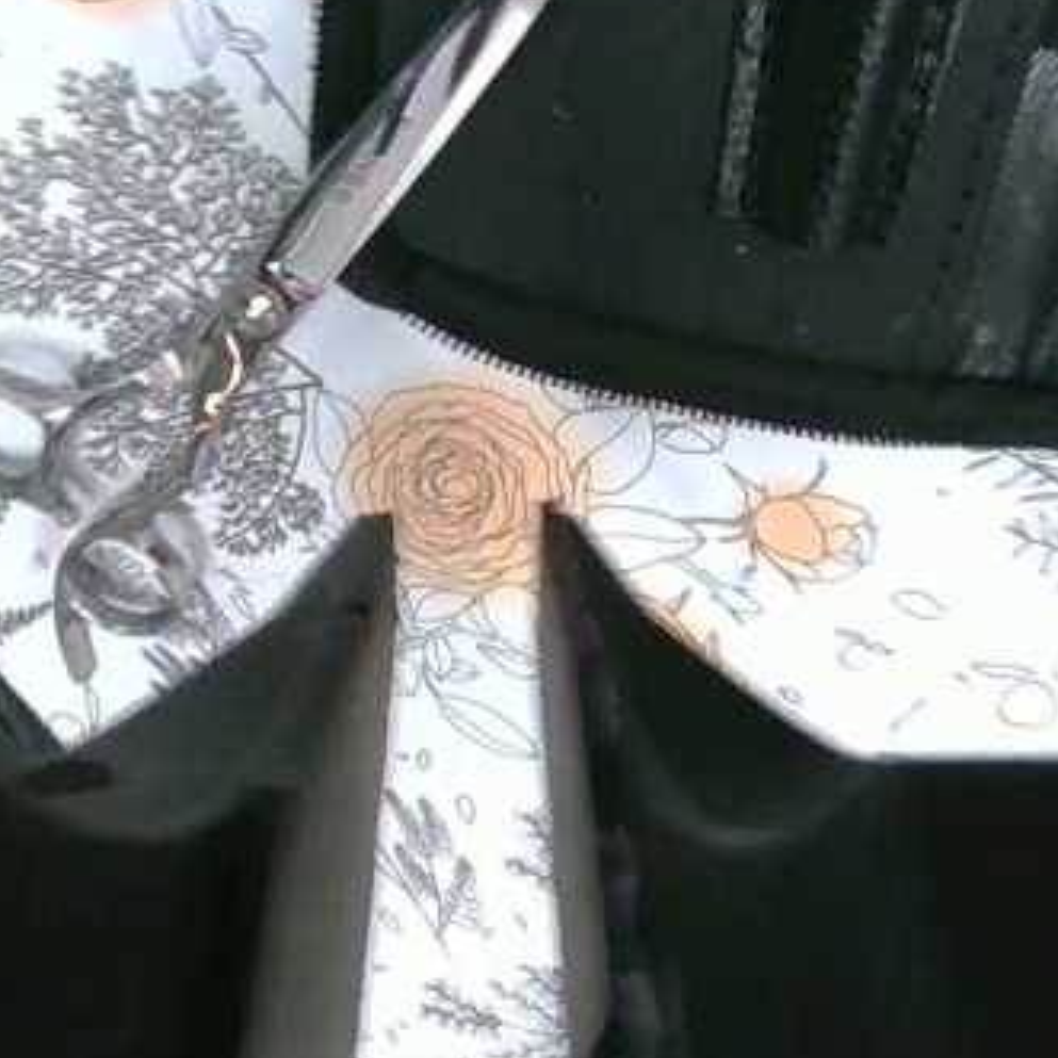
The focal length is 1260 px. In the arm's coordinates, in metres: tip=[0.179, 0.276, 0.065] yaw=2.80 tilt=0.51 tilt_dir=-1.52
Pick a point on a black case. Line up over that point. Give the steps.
Black case: at (899, 126)
Going straight down, the gripper lands at: (541, 373)
Error right in the image: about 0.048 m
Error up in the image: about 0.042 m
Image right, in the arm's axes = (cos(yaw), sin(yaw)) = (cos(2.80), sin(2.80)) = (-0.942, 0.335)
Image up, in the arm's axes = (-sin(yaw), cos(yaw)) = (-0.335, -0.942)
Move = error right * image right + error up * image up = 0.048 * (-0.942, 0.335) + 0.042 * (-0.335, -0.942) = (-0.059, -0.023) m
New position = tip + move = (0.179, 0.276) + (-0.059, -0.023) = (0.120, 0.253) m
Distance to move = sqrt((-0.059)^2 + (-0.023)^2) = 0.063 m
Already lined up (within 0.02 m)? 0.063 >= 0.02, so no
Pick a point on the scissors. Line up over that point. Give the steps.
Scissors: at (132, 557)
Going straight down, the gripper lands at: (541, 373)
Error right in the image: about -0.075 m
Error up in the image: about -0.044 m
Image right, in the arm's axes = (cos(yaw), sin(yaw)) = (cos(2.80), sin(2.80)) = (-0.942, 0.335)
Image up, in the arm's axes = (-sin(yaw), cos(yaw)) = (-0.335, -0.942)
Move = error right * image right + error up * image up = -0.075 * (-0.942, 0.335) + (-0.044) * (-0.335, -0.942) = (0.085, 0.016) m
New position = tip + move = (0.179, 0.276) + (0.085, 0.016) = (0.264, 0.292) m
Distance to move = sqrt(0.085^2 + 0.016^2) = 0.086 m
Already lined up (within 0.02 m)? 0.086 >= 0.02, so no
